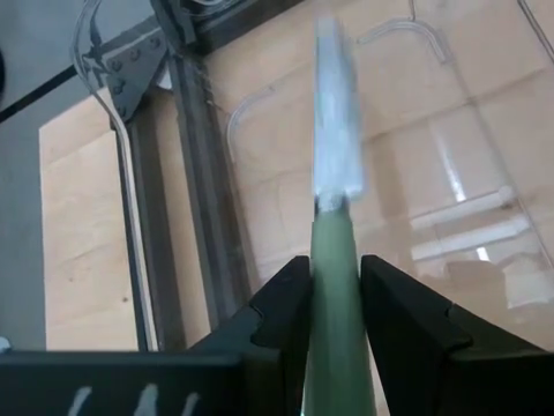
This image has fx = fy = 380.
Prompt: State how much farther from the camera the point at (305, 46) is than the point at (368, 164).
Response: 5 cm

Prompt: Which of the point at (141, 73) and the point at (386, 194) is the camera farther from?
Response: The point at (141, 73)

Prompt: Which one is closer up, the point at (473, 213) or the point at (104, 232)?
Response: The point at (473, 213)

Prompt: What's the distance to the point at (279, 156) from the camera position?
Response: 26 cm

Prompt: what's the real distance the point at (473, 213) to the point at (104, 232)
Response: 28 cm

